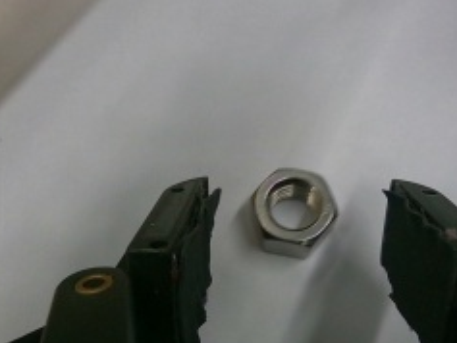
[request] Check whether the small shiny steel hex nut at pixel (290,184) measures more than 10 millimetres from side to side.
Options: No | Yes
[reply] Yes
